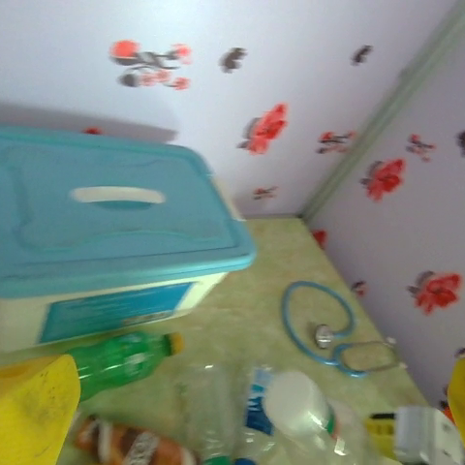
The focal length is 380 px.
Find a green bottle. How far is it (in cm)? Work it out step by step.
Position in the image: (123, 357)
Endpoints: (121, 336), (134, 379)
Size in the image = sqrt((134 - 121)^2 + (379 - 336)^2) = 45 px
Real size: about 5.6 cm
Depth = focal length * real size / size in the image = 380 * 5.6 / 45 = 47.3 cm
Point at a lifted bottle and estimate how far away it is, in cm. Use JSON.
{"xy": [300, 413], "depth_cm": 26.0}
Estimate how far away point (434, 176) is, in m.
0.798
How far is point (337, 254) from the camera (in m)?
0.992
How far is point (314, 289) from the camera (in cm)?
83.0
